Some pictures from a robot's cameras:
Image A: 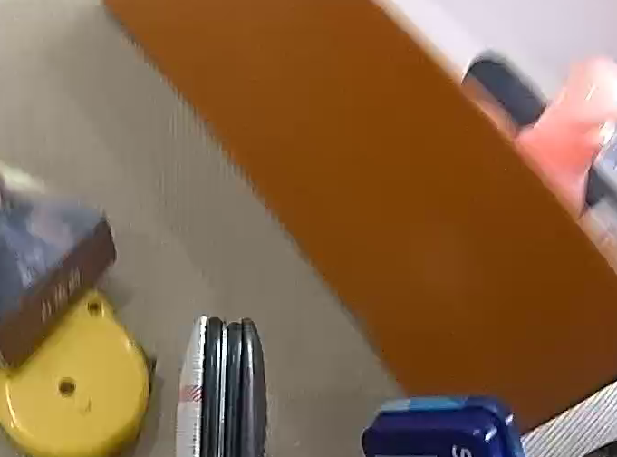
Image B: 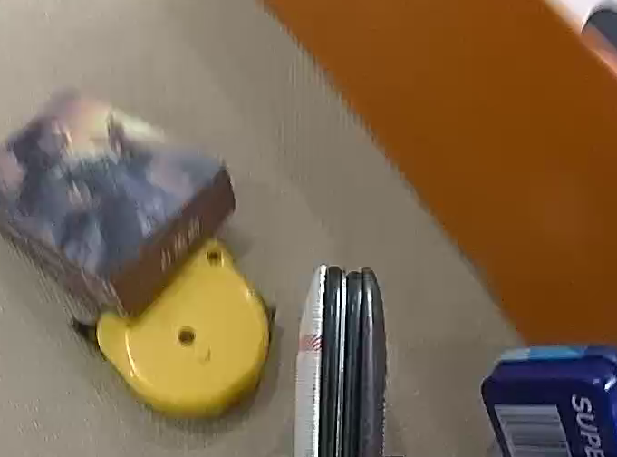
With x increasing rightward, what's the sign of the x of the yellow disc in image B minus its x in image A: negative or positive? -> positive
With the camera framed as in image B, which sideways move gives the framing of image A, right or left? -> right
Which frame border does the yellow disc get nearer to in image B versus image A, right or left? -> right
